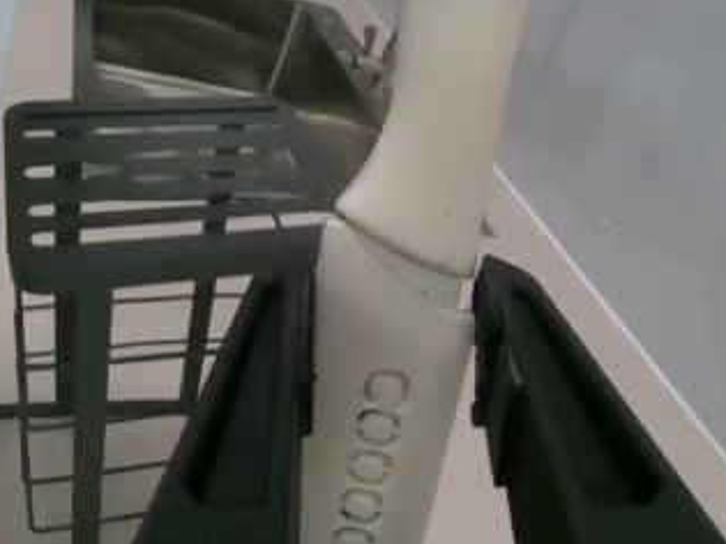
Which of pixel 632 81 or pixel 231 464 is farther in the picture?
pixel 632 81

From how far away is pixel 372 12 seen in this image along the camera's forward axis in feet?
3.657

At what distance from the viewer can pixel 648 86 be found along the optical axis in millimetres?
715

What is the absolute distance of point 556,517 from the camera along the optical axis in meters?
0.079

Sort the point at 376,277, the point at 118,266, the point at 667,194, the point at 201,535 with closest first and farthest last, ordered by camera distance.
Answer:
the point at 201,535
the point at 376,277
the point at 118,266
the point at 667,194

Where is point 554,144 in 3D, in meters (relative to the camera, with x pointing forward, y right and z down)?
(0.865, 0.215, -0.144)

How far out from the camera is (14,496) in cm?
36.8

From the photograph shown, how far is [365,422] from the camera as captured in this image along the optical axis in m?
0.118

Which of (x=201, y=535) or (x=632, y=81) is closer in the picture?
(x=201, y=535)

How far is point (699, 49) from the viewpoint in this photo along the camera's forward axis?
0.655m

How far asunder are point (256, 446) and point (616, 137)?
73.6cm

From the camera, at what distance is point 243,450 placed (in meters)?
0.085

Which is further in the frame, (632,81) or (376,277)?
(632,81)

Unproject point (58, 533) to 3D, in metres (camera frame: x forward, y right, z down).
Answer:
(0.362, -0.150, 0.129)

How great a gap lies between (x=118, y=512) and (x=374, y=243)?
30.7 cm

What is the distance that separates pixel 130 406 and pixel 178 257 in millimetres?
188

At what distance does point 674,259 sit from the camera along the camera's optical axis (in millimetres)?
668

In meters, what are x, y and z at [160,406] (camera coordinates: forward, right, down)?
(0.421, -0.115, 0.076)

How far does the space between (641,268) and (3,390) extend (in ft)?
1.783

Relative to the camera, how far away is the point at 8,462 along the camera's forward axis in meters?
0.381

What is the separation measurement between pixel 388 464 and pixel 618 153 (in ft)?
2.265

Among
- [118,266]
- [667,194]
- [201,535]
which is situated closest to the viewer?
[201,535]

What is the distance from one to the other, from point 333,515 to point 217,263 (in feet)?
0.497
